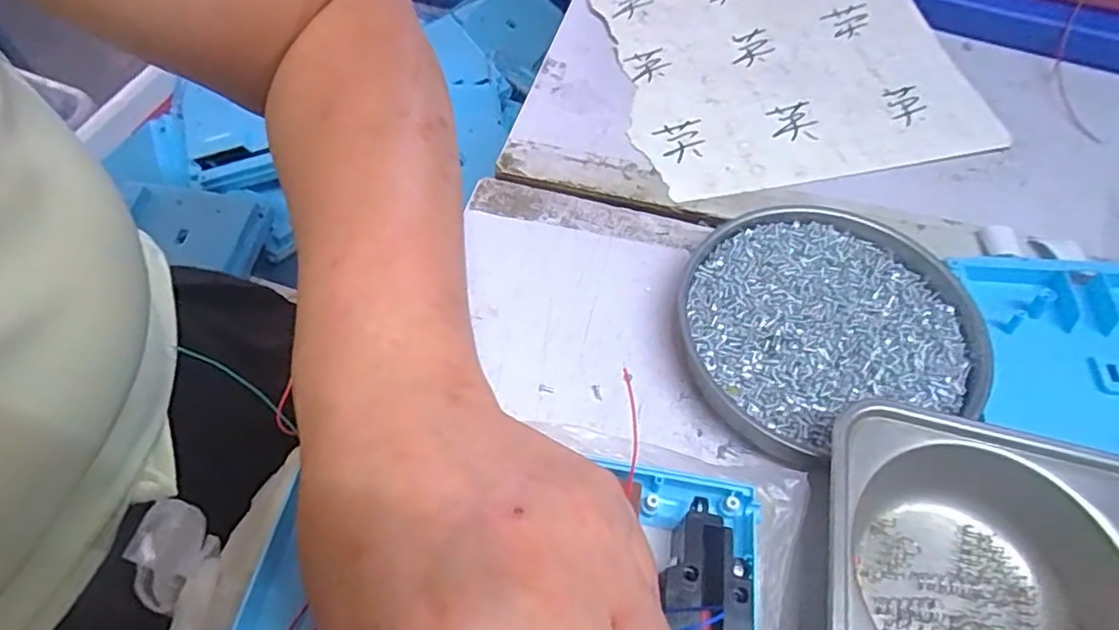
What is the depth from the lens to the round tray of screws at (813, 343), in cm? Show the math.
Edges: (677, 337), (989, 337)
True span across the view ≈ 14.9 cm
Apparent span = 989 − 677 = 312 px
Focal length ≈ 640 px
Distance = focal length × true span ÷ apparent span = 640 × 14.9 ÷ 312 = 30.6 cm
